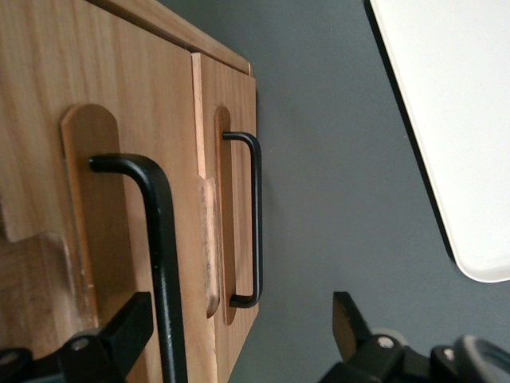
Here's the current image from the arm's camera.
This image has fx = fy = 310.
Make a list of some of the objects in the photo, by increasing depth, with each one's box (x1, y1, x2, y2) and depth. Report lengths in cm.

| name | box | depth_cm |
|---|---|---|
| wooden cabinet | [0, 0, 257, 382] | 18.9 |
| white tray | [371, 0, 510, 282] | 31.9 |

